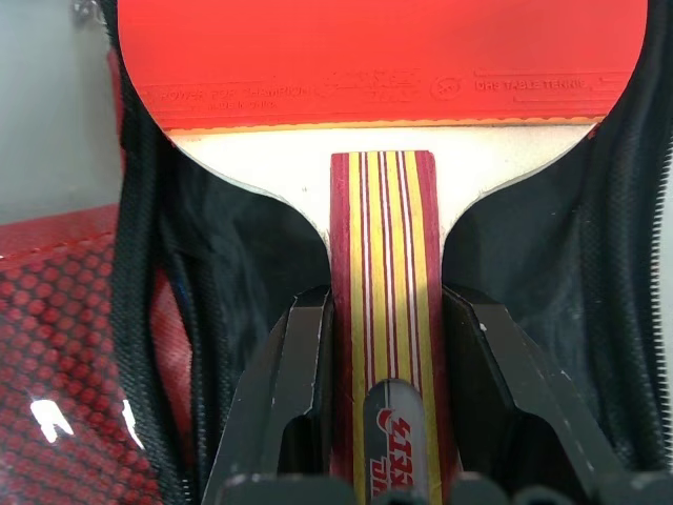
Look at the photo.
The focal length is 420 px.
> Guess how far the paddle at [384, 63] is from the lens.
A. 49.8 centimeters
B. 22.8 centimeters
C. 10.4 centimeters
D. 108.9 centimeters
C
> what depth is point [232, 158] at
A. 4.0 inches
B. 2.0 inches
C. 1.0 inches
A
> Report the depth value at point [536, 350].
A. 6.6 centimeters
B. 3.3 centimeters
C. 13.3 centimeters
A
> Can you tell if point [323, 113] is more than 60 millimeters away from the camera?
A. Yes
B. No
A
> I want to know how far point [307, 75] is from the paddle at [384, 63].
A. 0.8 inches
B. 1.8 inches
A
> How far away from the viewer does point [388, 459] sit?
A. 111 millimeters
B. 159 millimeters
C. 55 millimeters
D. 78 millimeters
D
